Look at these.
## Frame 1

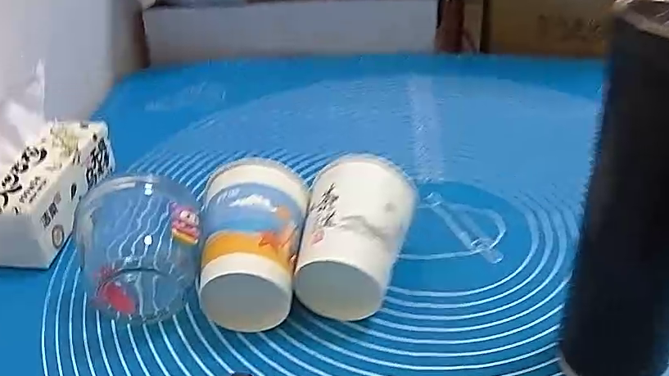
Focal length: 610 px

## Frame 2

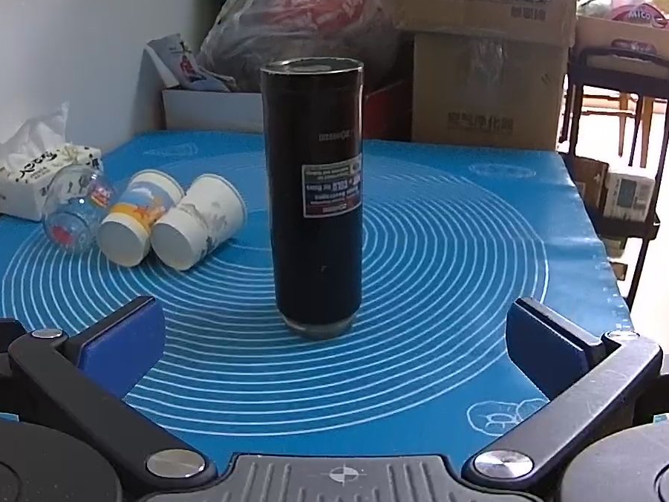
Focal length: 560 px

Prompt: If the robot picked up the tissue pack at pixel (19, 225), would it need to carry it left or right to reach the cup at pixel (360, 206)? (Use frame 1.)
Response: right

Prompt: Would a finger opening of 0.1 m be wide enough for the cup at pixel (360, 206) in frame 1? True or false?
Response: true

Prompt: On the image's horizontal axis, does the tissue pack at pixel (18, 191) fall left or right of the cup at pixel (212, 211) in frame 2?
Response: left

